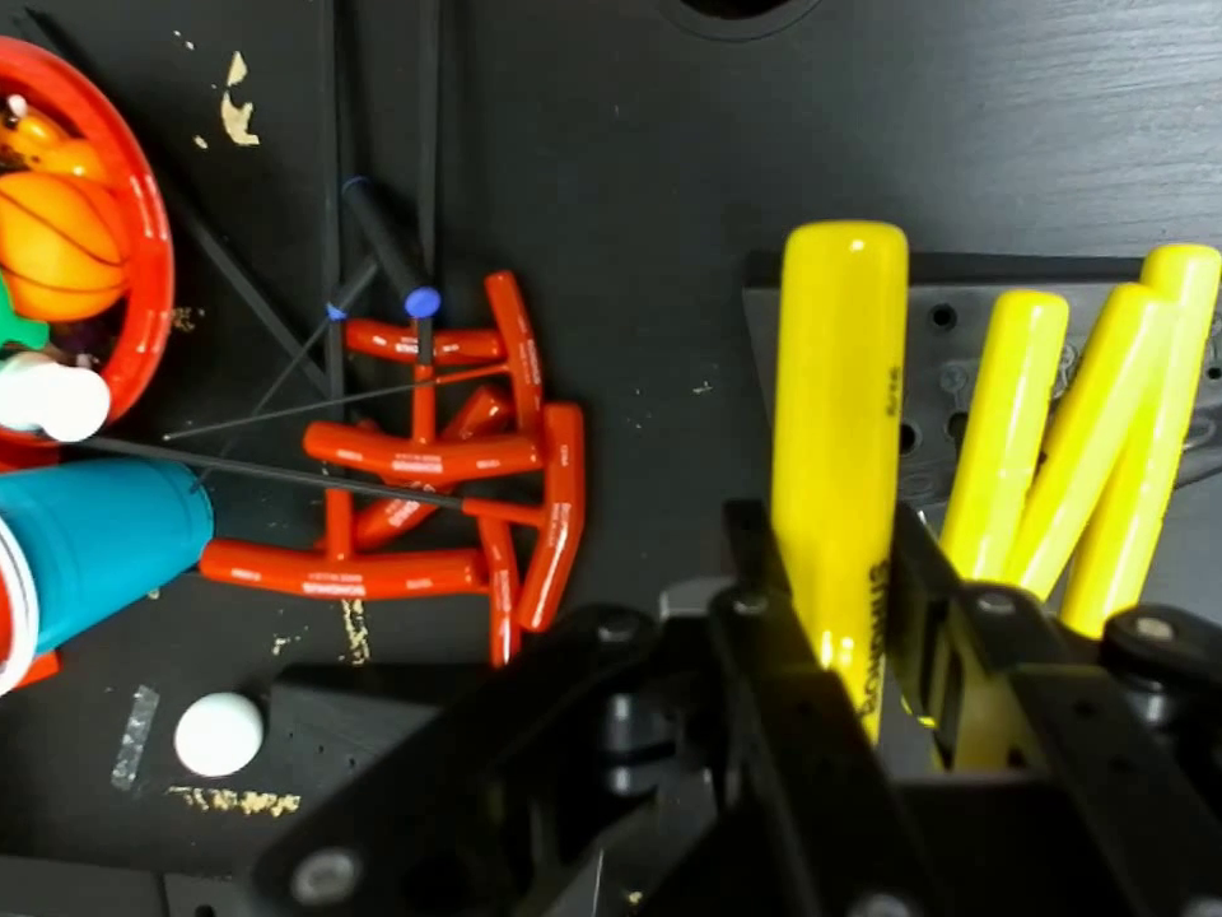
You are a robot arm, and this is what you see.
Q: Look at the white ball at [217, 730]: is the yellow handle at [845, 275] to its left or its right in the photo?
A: right
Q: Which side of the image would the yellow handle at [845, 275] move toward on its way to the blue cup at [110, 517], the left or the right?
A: left
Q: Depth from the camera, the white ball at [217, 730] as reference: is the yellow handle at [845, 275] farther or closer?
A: closer
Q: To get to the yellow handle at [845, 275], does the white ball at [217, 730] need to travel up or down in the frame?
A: up
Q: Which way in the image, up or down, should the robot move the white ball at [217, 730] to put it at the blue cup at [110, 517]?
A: up
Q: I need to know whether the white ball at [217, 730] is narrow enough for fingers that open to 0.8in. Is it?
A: Nope.
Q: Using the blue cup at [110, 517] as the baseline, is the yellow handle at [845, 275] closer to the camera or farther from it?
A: closer
